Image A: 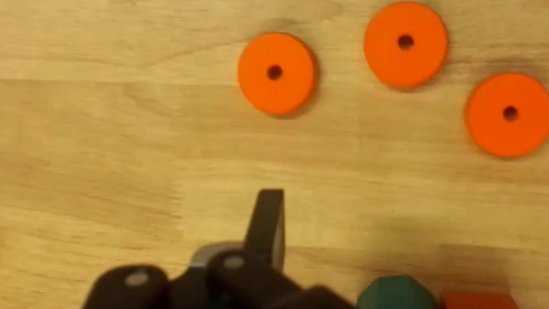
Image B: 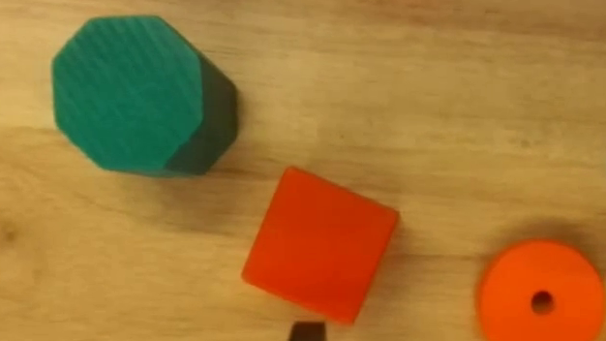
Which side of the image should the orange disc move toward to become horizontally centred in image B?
left

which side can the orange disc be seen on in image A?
right

